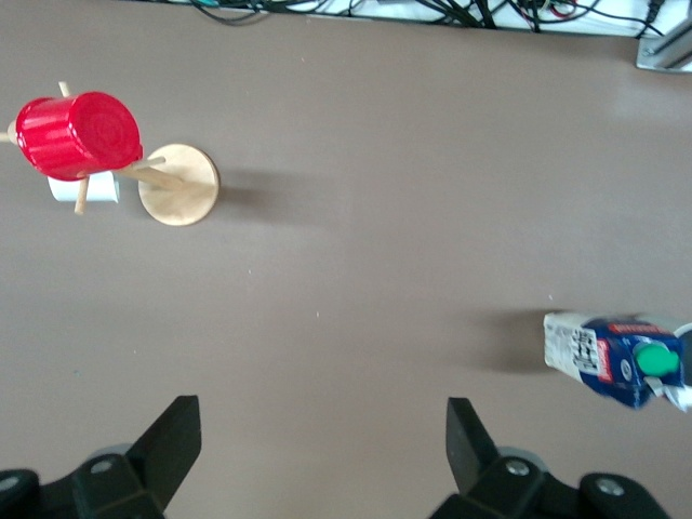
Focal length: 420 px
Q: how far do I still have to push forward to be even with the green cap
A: Approx. 23.6cm.
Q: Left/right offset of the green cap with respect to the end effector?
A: From here, 30.9cm right.
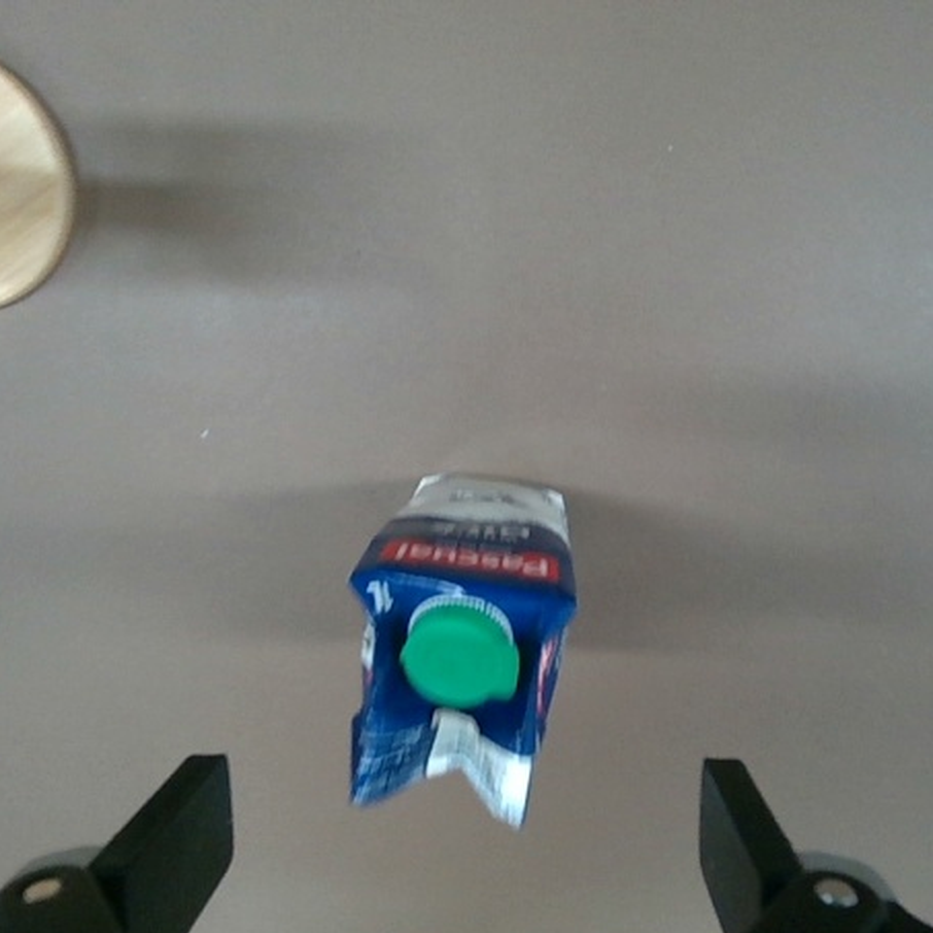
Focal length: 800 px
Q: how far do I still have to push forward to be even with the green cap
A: Approx. 6.5cm.
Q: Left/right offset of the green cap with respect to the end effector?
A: From here, 0.5cm left.
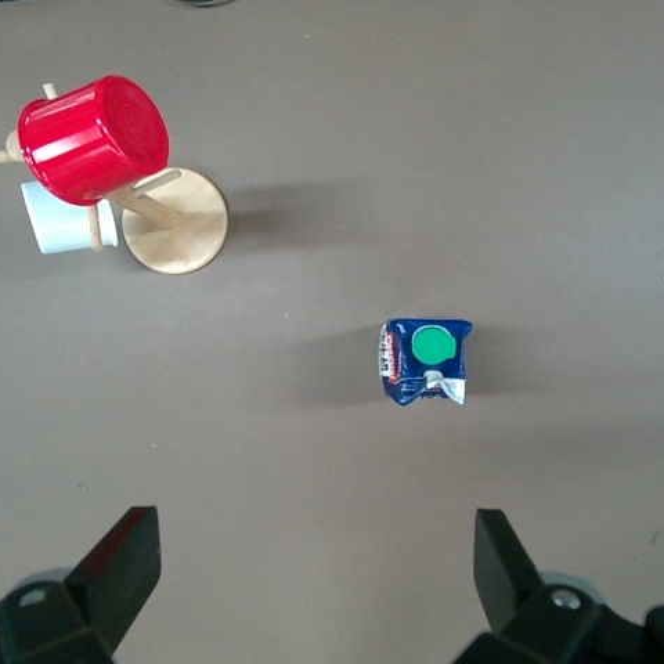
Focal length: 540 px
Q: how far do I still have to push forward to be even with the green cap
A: Approx. 27.9cm.
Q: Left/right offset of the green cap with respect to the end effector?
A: From here, 7.8cm right.
